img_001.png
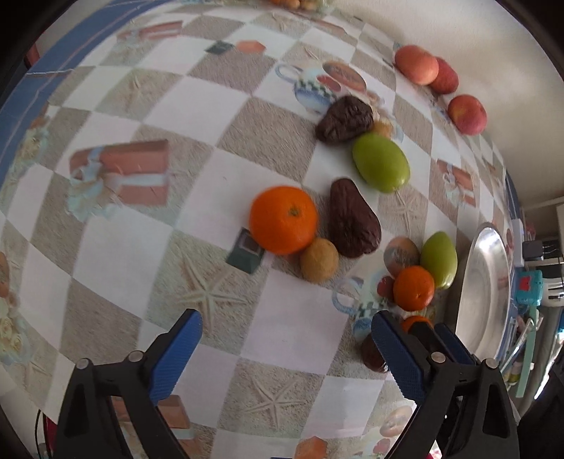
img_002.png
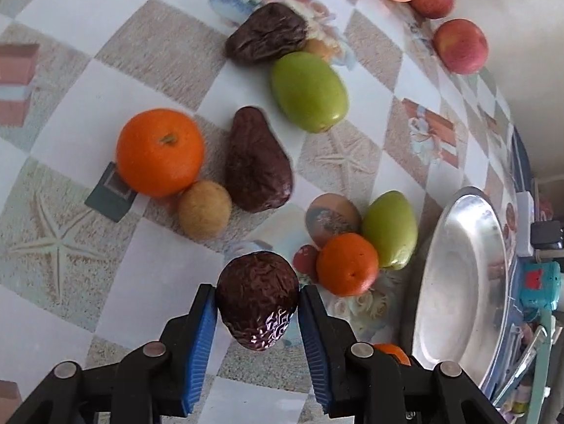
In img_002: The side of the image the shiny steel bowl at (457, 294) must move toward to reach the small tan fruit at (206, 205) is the left.
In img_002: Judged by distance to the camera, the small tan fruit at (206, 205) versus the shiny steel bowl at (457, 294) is closer.
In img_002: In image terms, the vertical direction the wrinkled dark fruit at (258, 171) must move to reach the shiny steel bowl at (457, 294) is down.
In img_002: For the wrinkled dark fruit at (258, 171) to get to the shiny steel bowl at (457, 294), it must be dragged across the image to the right.
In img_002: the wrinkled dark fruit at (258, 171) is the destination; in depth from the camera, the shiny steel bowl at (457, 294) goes closer
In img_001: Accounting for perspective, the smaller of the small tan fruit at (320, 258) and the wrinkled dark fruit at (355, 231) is the small tan fruit.
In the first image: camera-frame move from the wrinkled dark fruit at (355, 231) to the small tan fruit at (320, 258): 2 centimetres left, 2 centimetres down and 0 centimetres back
